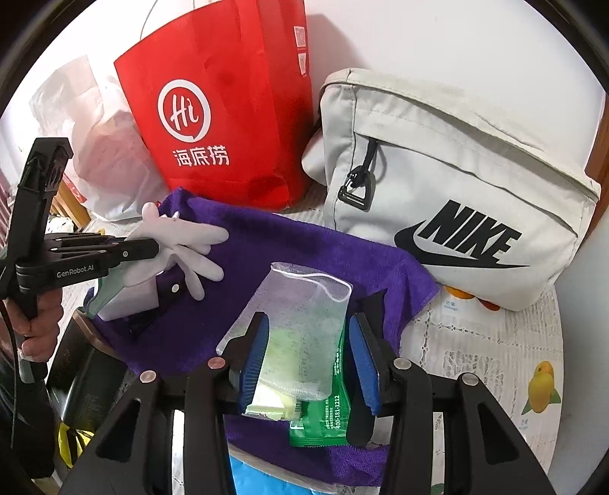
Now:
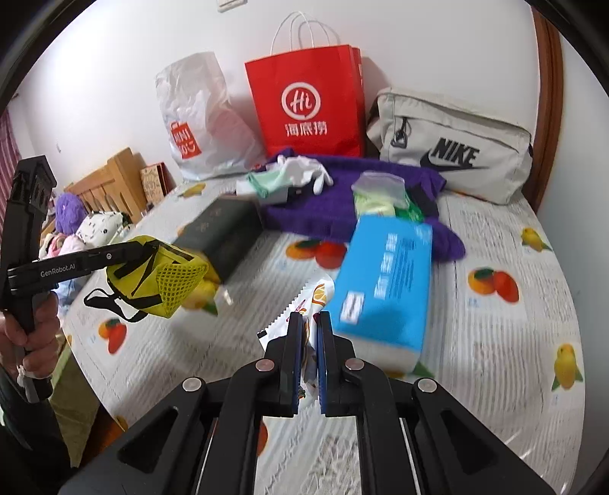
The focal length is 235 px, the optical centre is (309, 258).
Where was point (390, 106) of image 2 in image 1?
[346, 111]
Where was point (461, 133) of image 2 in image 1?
[495, 193]
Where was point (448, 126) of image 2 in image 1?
[470, 174]
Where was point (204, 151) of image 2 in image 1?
[88, 198]
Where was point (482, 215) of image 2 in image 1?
[482, 356]
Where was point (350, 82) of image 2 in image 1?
[260, 65]
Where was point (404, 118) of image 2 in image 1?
[374, 141]
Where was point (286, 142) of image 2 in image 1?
[181, 175]
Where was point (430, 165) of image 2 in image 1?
[414, 250]
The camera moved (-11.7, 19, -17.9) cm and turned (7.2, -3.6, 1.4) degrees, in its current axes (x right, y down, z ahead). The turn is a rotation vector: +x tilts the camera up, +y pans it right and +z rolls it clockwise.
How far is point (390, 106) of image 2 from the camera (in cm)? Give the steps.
In image 1: (346, 111)
Lens distortion: too large to triangulate
Depth by eye ≈ 37.0 cm
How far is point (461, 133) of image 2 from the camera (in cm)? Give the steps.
In image 1: (495, 193)
Lens distortion: too large to triangulate
Depth by eye ≈ 32.0 cm
